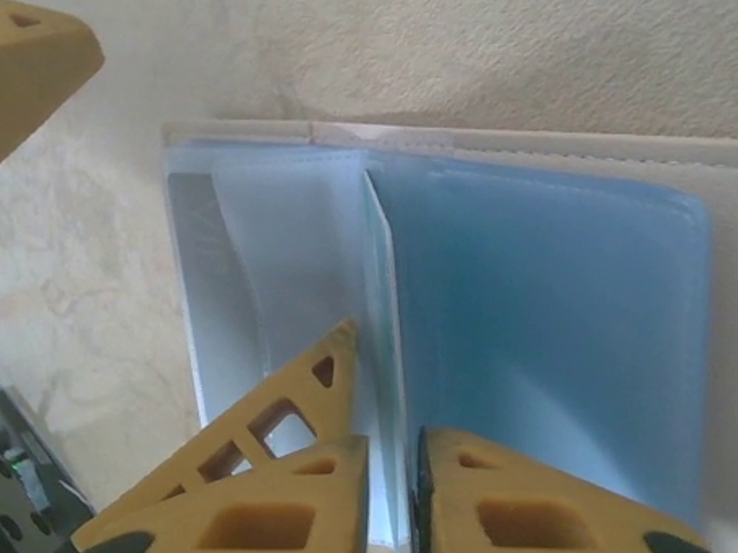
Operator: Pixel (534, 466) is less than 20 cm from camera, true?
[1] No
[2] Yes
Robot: [2] Yes
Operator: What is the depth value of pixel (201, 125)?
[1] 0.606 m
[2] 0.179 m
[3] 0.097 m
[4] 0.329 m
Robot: [2] 0.179 m
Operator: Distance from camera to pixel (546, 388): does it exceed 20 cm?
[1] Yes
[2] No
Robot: [2] No
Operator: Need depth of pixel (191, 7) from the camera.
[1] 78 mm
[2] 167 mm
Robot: [2] 167 mm
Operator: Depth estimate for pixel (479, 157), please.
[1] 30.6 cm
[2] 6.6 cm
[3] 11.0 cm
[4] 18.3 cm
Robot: [3] 11.0 cm
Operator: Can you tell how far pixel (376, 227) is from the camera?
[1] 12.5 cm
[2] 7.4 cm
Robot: [1] 12.5 cm
